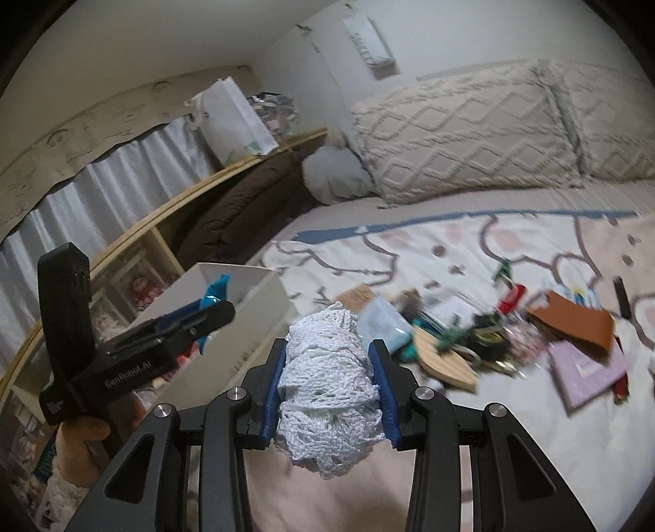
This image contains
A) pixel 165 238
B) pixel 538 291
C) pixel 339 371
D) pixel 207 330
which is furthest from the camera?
pixel 165 238

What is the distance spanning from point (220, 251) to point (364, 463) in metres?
0.675

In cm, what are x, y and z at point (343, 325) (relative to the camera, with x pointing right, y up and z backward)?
(0.6, -2.0, -11.5)

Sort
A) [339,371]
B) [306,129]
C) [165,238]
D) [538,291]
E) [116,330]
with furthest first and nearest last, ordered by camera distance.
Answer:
[306,129] → [165,238] → [116,330] → [538,291] → [339,371]

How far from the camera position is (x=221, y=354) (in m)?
0.299

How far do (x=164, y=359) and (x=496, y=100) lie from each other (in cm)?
84.5

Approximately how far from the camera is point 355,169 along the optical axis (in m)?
0.845

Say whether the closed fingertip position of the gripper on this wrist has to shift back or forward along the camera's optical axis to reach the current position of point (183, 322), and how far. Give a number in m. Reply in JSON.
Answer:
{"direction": "forward", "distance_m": 0.022}

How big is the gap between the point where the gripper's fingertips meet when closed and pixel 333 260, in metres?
0.445

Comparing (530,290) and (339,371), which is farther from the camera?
(530,290)

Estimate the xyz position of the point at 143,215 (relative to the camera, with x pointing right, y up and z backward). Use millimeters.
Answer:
(-754, 272, -798)

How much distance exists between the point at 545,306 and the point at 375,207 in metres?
0.681

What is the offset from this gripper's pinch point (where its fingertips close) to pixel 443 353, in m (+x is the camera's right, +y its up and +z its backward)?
(0.118, -0.038, -0.111)

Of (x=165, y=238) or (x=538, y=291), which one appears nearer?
(x=538, y=291)

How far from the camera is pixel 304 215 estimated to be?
0.993 metres

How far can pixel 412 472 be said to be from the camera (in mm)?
171

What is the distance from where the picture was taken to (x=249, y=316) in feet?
1.104

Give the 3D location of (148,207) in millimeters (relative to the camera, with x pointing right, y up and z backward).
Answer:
(-745, 307, -812)

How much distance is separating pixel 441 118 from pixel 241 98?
726 millimetres

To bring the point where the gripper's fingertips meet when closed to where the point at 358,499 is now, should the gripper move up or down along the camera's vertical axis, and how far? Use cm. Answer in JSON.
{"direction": "down", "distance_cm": 16.0}

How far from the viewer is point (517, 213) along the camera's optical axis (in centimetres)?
34.0

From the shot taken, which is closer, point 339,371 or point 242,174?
point 339,371

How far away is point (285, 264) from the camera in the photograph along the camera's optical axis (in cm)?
63.1

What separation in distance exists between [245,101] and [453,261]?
0.931 m

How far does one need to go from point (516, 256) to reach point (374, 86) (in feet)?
3.577

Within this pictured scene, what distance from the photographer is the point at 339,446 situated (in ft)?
0.245

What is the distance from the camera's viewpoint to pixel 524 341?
7.95 inches
